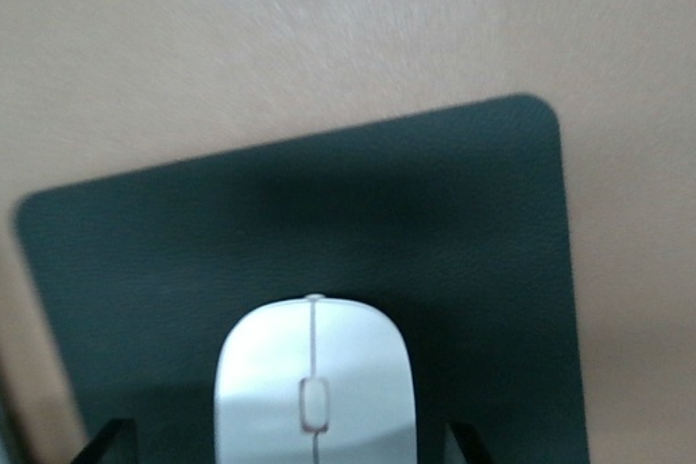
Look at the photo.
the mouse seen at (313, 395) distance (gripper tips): 0.021 m
